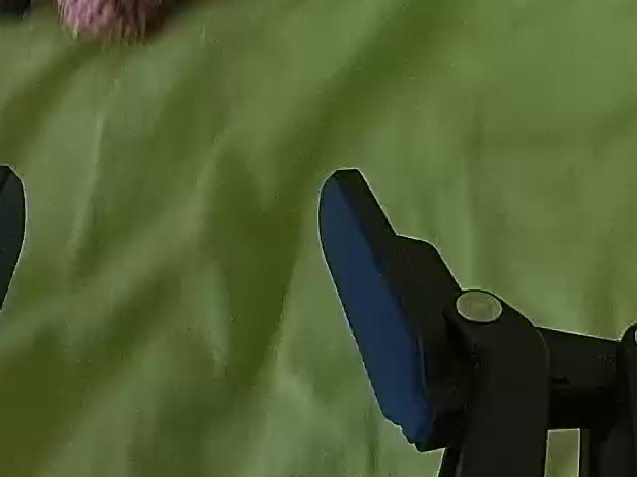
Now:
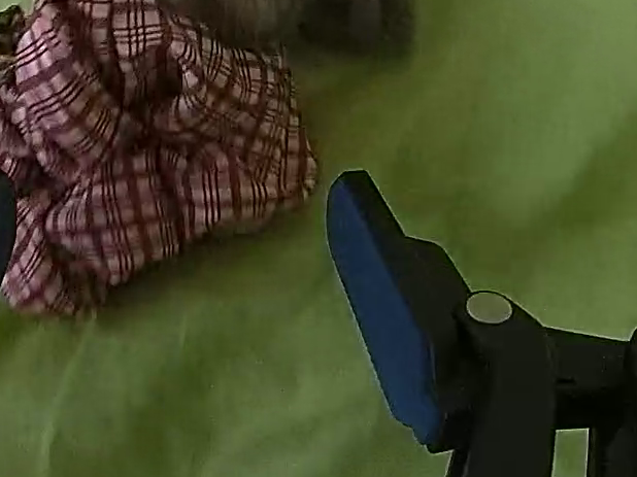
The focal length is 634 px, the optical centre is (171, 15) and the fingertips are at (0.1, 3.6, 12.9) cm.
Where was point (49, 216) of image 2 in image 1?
out of view
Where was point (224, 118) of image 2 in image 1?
out of view
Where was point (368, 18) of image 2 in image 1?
out of view
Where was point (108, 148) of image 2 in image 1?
out of view
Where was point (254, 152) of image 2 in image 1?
out of view
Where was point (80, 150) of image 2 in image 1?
out of view
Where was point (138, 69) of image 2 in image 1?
out of view
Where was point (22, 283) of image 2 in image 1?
[82, 14]
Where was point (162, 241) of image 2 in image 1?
out of view
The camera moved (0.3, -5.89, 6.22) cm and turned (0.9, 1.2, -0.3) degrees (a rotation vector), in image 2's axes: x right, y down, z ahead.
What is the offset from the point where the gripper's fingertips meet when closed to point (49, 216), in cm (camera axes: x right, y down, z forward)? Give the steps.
Same point in image 1: out of view, so can't triangulate
Depth ≈ 13.1 cm
Right of the camera ≈ -2.6 cm
Down from the camera ≈ 4.4 cm
From the fingertips = (right, down, depth) − fingertips = (-2.6, 4.4, 13.1) − (0.1, 3.6, 12.9) = (-2.7, 0.8, 0.2) cm
If I closed now, would that point be between the fingertips? maybe
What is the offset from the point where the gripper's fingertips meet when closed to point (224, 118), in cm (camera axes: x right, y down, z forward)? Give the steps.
Same point in image 1: out of view, so can't triangulate
Depth ≈ 12.4 cm
Right of the camera = (x − centre x) × depth / focal length = (224 − 171) × 12.4 / 634 = 1.0 cm
Down from the camera = (y − centre y) × depth / focal length = (118 − 15) × 12.4 / 634 = 2.0 cm
From the fingertips = (right, down, depth) − fingertips = (1.0, 2.0, 12.4) − (0.1, 3.6, 12.9) = (0.9, -1.6, -0.5) cm
If I closed now, would that point be between the fingertips? maybe
